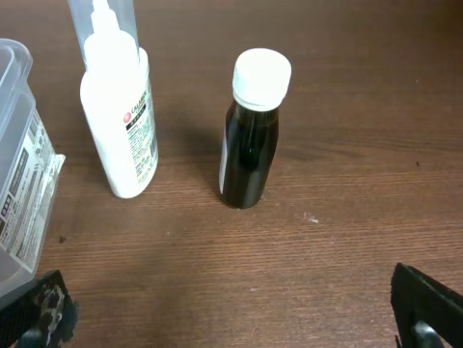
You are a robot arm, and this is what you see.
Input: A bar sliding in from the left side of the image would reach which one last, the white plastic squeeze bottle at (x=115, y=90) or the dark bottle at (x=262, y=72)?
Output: the dark bottle
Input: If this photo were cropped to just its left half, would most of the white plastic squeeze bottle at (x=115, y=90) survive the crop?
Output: yes
